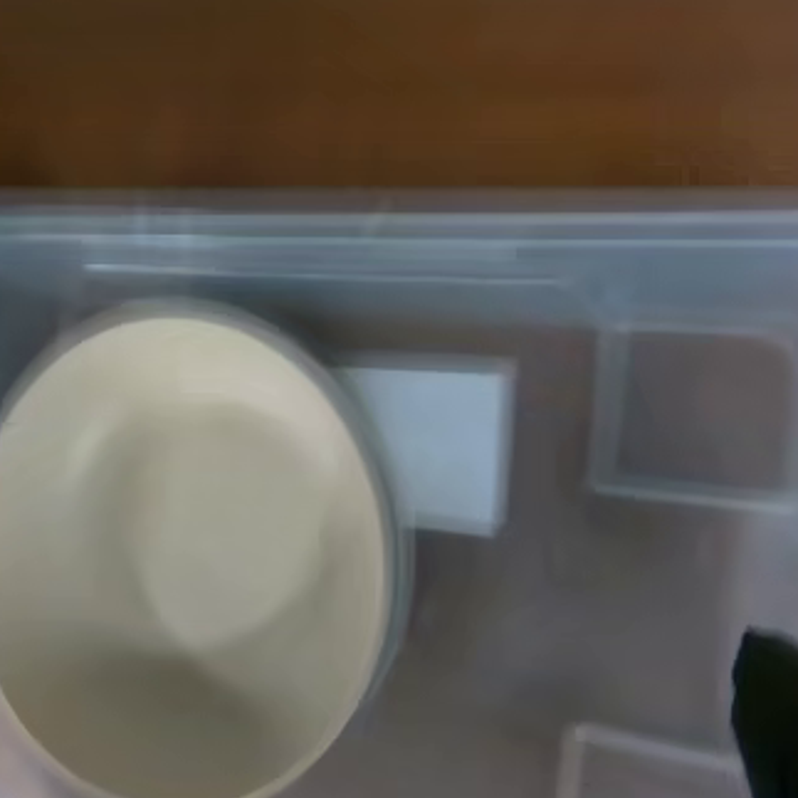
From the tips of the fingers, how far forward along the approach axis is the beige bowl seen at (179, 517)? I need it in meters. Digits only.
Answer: 0.257
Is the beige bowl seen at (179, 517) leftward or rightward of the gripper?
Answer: left
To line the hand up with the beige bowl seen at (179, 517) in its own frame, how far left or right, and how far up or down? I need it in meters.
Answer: left 0.066, then down 0.148
